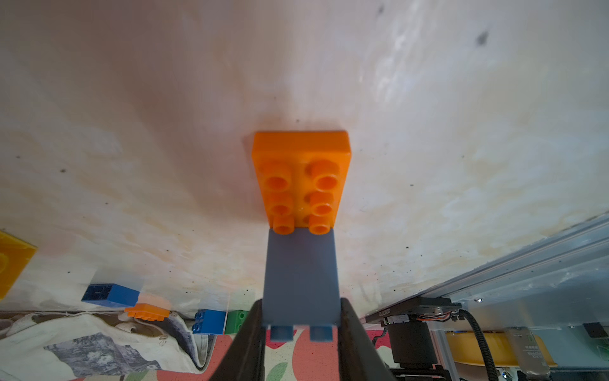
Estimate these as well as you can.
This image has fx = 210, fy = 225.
[request] I need to know which is nearer the camera, the surface at column 224, row 351 or the surface at column 465, row 284.
Options: the surface at column 224, row 351 | the surface at column 465, row 284
[reply] the surface at column 465, row 284
[request] distance between the surface at column 111, row 112 and the surface at column 224, row 351?
Options: 2.706 metres | 5.341 metres | 0.695 metres | 1.371 metres
[reply] 0.695 metres
[request] What distance separates the surface at column 154, row 365 from the camera?
Options: 0.234 metres | 0.124 metres | 0.832 metres | 0.441 metres
[reply] 0.441 metres
[request] the surface at column 111, row 112 vs the surface at column 220, row 235, which is further away
Options: the surface at column 220, row 235 | the surface at column 111, row 112
[reply] the surface at column 220, row 235
[request] Find the depth of the surface at column 98, row 183.
Options: 0.046 metres | 0.011 metres | 0.093 metres | 0.023 metres
[reply] 0.093 metres
[request] Let me know the depth of the surface at column 412, row 212.
Options: 0.112 metres | 0.066 metres
[reply] 0.112 metres
